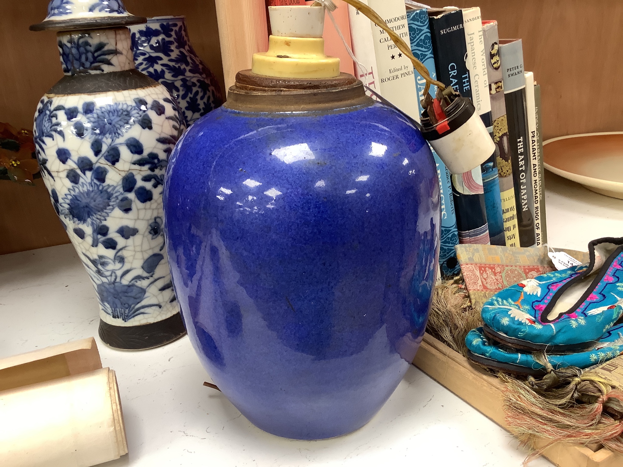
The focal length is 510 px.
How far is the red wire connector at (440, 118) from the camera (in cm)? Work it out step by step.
Endpoints: (434, 98), (444, 132)
True size ≈ 3.5 cm
Size in pixels = √((444 − 434)² + (132 − 98)²) = 35 px
Depth = focal length × true size ÷ size in pixels = 510 × 3.5 ÷ 35 = 51.0 cm
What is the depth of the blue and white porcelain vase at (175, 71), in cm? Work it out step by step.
Endpoints: (148, 18), (199, 118)
True size ≈ 18.3 cm
Size in pixels = √((199 − 148)² + (118 − 18)²) = 112 px
Depth = focal length × true size ÷ size in pixels = 510 × 18.3 ÷ 112 = 83.3 cm
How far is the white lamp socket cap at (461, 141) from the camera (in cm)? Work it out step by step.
Endpoints: (442, 161), (487, 131)
True size ≈ 5.5 cm
Size in pixels = √((487 − 442)² + (161 − 131)²) = 54 px
Depth = focal length × true size ÷ size in pixels = 510 × 5.5 ÷ 54 = 51.9 cm
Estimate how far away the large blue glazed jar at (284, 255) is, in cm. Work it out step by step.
Endpoints: (300, 79), (300, 439)
True size ≈ 32.5 cm
Size in pixels = 439 − 79 = 360 px
Depth = focal length × true size ÷ size in pixels = 510 × 32.5 ÷ 360 = 46.0 cm
